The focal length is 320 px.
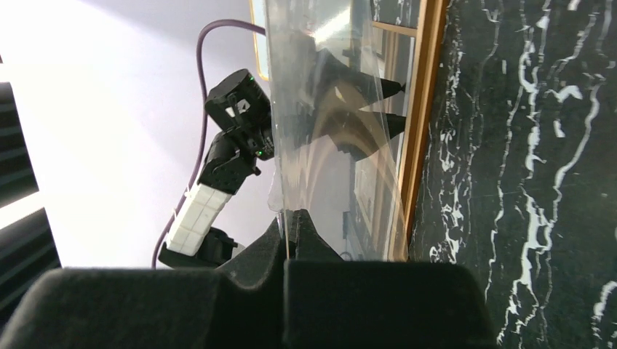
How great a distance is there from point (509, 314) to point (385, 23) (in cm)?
44.3

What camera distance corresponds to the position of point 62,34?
2.722 ft

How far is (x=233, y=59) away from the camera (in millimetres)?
872

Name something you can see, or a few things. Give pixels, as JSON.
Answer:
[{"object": "pane", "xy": [320, 109]}]

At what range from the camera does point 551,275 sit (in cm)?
19.4

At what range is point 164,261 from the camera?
54.6 cm

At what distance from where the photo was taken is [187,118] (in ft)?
3.014

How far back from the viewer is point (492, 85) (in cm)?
24.4

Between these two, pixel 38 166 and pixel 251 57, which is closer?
pixel 251 57

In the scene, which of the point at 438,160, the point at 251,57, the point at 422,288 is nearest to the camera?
the point at 422,288

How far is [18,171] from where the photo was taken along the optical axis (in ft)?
7.276

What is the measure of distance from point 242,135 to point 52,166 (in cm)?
86.4

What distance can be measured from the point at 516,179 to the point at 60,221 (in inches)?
48.55

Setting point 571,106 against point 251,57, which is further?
point 251,57

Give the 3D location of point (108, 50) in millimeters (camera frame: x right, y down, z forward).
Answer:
(-544, -346, 848)

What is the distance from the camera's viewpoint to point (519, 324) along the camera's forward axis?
0.738 ft

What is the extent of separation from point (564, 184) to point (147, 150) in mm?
996

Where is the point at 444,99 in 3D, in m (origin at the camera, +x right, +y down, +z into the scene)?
(0.140, -0.080, 0.322)
